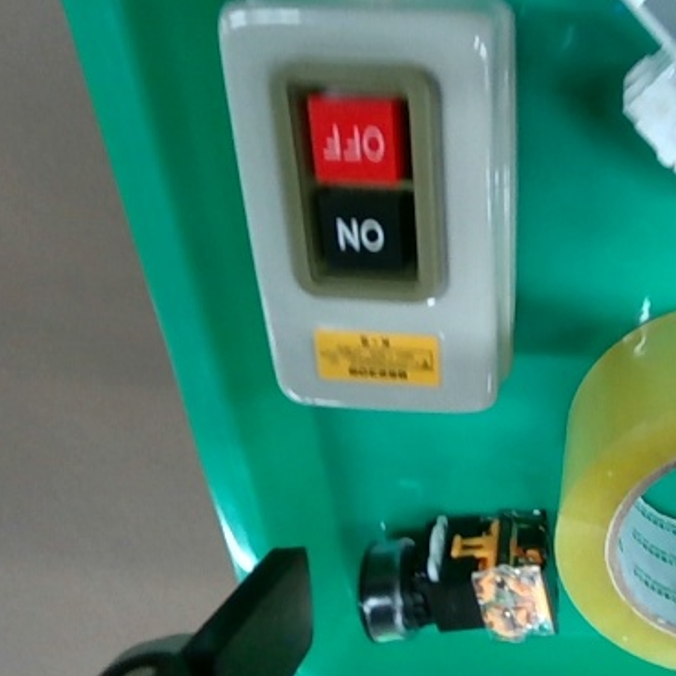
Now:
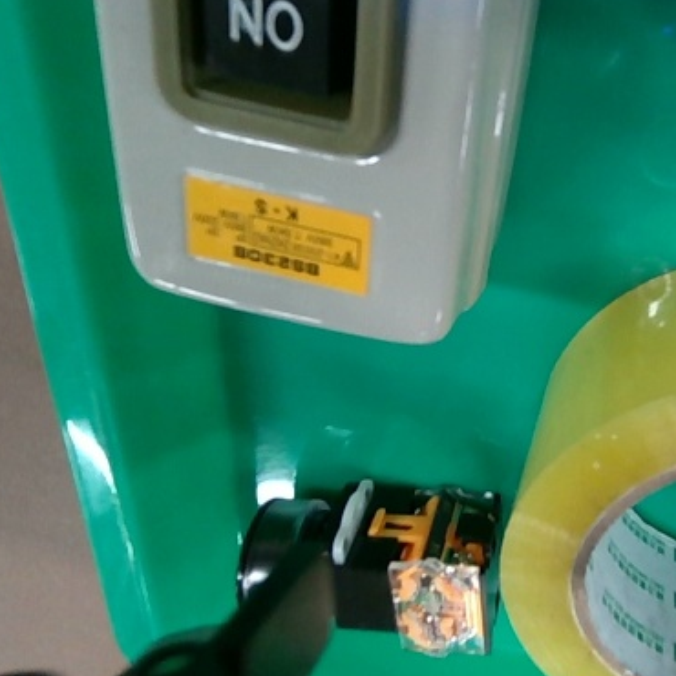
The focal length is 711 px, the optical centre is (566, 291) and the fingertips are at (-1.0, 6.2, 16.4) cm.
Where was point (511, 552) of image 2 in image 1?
[560, 549]
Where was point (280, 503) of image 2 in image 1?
[379, 544]
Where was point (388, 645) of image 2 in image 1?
[479, 639]
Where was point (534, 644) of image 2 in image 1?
[589, 612]
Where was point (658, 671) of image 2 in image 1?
out of view
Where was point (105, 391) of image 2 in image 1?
[248, 481]
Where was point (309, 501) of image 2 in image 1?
[400, 539]
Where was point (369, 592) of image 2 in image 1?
[459, 599]
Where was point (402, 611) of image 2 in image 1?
[486, 610]
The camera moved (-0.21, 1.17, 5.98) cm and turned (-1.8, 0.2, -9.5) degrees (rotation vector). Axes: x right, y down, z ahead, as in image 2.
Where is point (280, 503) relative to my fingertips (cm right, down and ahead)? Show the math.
In image 1: (379, 544)
Lens distortion: small
Corrected for the turn = (379, 544) rotated by (1.8, -0.2, 9.5) degrees = (341, 485)
Parallax in x = 341 - 280 = 61 px
Pixels from centre = 341 - 566 = -225 px
Depth = (focal length × move right - pixels from centre × move ahead) / parallax = (711 × (-0.21) - (-225) × 5.98) / 61 = (-149.31 - (-1345.5)) / 61 = 1196.19 / 61 = 19.6 cm
Right of the camera = (x - centre x) × depth / focal length = (280 - 566) × 19.6 / 711 = -7.9 cm
Down from the camera = (y - centre y) × depth / focal length = (503 - 291) × 19.6 / 711 = 5.8 cm
Offset = (right, down, depth) - fingertips = (-7.9, 5.8, 19.6) - (-1.0, 6.2, 16.4) = (-6.9, -0.4, 3.2) cm
Between the fingers? no
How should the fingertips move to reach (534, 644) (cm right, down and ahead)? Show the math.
In image 1: (589, 612)
Lens distortion: small
Corrected for the turn = (589, 612) rotated by (1.8, -0.2, 9.5) degrees = (535, 585)
Parallax in y = 585 - 644 = -59 px
Pixels from centre = 585 - 291 = 294 px
Depth = (focal length × move down - pixels from centre × move ahead) / parallax = (711 × 1.17 - 294 × 5.98) / (-59) = (831.87 - 1758.12) / (-59) = -926.25 / (-59) = 15.7 cm
Right of the camera = (x - centre x) × depth / focal length = (534 - 566) × 15.7 / 711 = -0.7 cm
Down from the camera = (y - centre y) × depth / focal length = (644 - 291) × 15.7 / 711 = 7.8 cm
Offset = (right, down, depth) - fingertips = (-0.7, 7.8, 15.7) - (-1.0, 6.2, 16.4) = (0.3, 1.6, -0.7) cm
Between the fingers? maybe
